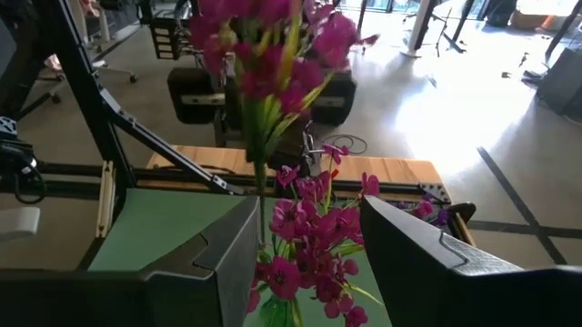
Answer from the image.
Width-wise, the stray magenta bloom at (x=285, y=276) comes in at 0.025 m.
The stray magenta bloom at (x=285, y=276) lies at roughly 0.241 m from the camera.
